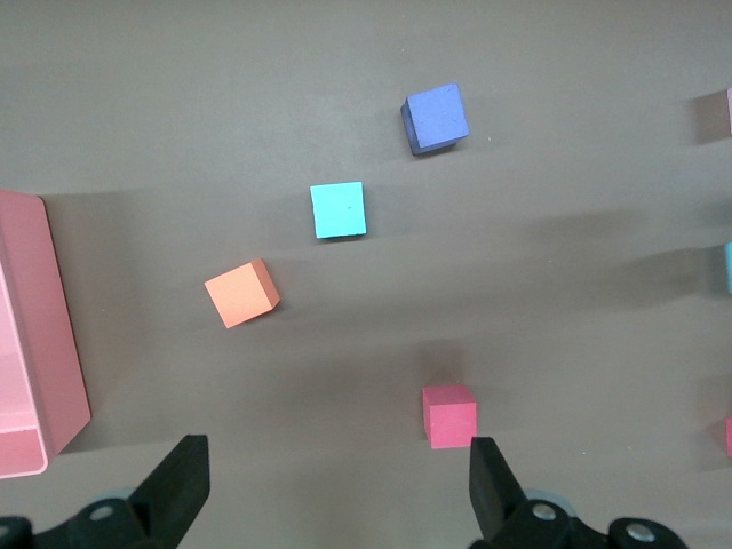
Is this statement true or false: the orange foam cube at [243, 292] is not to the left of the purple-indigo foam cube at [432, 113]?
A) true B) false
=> B
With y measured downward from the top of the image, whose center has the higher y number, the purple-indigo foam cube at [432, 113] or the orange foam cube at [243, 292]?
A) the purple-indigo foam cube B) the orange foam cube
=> B
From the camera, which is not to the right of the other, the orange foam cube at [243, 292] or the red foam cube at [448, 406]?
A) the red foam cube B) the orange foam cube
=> B
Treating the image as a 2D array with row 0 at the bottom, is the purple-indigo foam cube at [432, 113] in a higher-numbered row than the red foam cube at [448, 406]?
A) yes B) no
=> A
